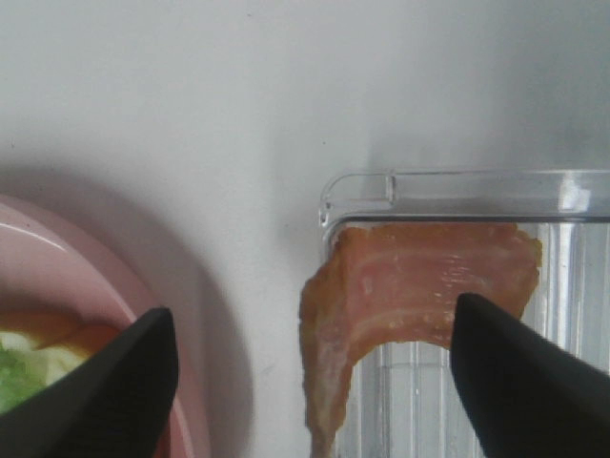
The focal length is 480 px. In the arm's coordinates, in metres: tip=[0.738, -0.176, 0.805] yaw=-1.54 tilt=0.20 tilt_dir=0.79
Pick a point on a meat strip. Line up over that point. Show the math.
Meat strip: at (419, 277)
Going straight down, the gripper lands at: (305, 336)
Error right in the picture ~ 0.036 m
Error up in the picture ~ -0.003 m
Picture right, in the arm's axes = (cos(yaw), sin(yaw)) = (cos(-1.54), sin(-1.54)) = (0.031, -1.000)
Picture up, in the arm's axes = (-sin(yaw), cos(yaw)) = (1.000, 0.031)
Move = error right * picture right + error up * picture up = 0.036 * (0.031, -1.000) + (-0.003) * (1.000, 0.031) = (-0.002, -0.036) m
New position = tip + move = (0.738, -0.176) + (-0.002, -0.036) = (0.736, -0.212) m
Distance to move = sqrt((-0.002)**2 + (-0.036)**2) = 0.036 m
Lined up before moving (within 0.02 m)? 0.036 >= 0.02, so no
